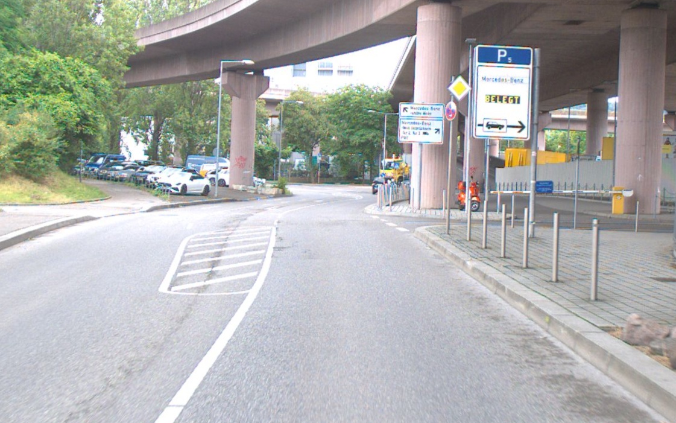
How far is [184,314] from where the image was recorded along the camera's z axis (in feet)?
36.0

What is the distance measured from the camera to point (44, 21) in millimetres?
62555

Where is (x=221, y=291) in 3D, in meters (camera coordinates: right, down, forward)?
(-1.56, 1.02, 13.12)

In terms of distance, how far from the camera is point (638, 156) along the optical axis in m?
42.1

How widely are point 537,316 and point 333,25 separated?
49708mm

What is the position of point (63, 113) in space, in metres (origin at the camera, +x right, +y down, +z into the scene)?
(-13.02, -4.45, 46.42)

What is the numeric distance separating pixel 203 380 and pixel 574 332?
12.2 ft

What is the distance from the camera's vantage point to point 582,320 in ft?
31.7

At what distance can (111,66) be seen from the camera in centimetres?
5441

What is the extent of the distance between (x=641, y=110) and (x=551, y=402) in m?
37.8

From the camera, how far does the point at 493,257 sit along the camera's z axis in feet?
55.7

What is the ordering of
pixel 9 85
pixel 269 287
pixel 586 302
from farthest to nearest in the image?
pixel 9 85, pixel 269 287, pixel 586 302

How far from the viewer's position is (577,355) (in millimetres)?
8620

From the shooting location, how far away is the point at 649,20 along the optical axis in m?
42.1

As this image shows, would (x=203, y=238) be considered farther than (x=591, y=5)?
No

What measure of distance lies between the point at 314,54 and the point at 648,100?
1209 inches

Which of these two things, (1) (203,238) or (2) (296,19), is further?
(2) (296,19)

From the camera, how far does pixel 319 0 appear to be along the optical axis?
193 ft

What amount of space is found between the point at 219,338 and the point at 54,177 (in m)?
38.2

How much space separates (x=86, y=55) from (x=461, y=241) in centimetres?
3726

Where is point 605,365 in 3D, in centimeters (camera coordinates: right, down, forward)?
(224, 123, 813)

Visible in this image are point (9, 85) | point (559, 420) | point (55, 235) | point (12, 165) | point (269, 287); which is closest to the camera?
point (559, 420)

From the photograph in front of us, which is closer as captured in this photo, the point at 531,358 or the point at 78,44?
the point at 531,358
